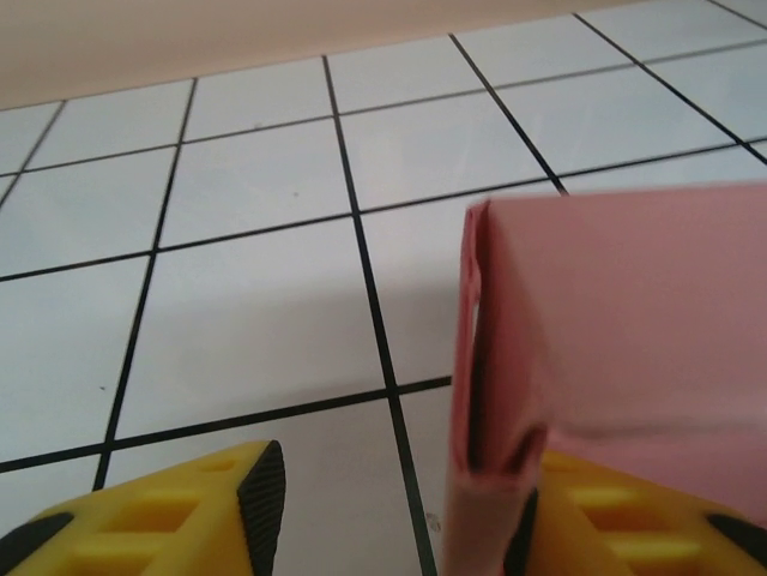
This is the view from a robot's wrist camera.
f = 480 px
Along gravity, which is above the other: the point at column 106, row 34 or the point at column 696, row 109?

point at column 106, row 34

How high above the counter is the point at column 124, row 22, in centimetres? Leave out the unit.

3.4

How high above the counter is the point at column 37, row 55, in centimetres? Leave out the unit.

2.2

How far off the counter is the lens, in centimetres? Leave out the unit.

14.6

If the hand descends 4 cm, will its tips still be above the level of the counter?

yep

